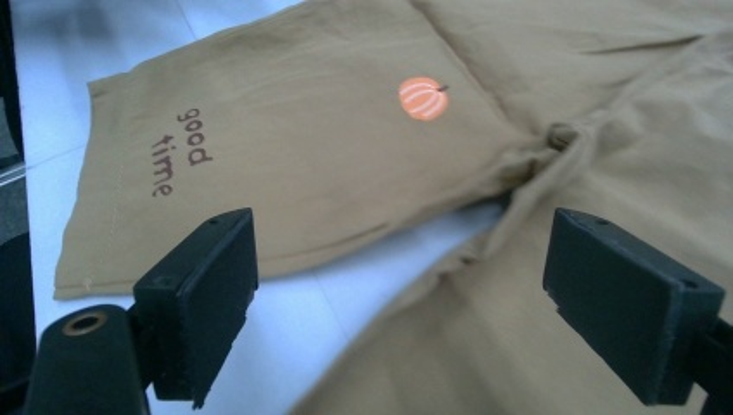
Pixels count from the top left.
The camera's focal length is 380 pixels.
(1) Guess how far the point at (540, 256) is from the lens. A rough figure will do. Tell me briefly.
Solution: Depth: 15 cm.
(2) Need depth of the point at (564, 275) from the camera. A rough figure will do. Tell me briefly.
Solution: I'd say 9 cm.
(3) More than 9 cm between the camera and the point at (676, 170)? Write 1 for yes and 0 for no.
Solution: 1
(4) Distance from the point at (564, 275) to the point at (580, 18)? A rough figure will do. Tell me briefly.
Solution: Approximately 20 cm.
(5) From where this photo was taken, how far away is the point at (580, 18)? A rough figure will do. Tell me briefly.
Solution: The point at (580, 18) sits about 22 cm away.
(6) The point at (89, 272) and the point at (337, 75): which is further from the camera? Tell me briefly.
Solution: The farther one is the point at (337, 75).
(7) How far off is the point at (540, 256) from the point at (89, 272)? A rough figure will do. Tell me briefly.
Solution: About 19 cm.
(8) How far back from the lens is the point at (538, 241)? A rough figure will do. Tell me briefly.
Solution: Approximately 15 cm.
